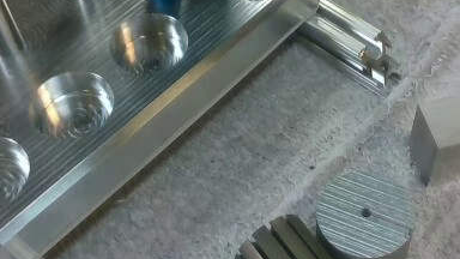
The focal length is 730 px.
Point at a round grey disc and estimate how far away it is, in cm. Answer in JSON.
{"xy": [367, 222], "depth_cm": 34.6}
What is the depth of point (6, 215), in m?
0.32
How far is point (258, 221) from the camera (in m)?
0.38
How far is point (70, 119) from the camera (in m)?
0.35
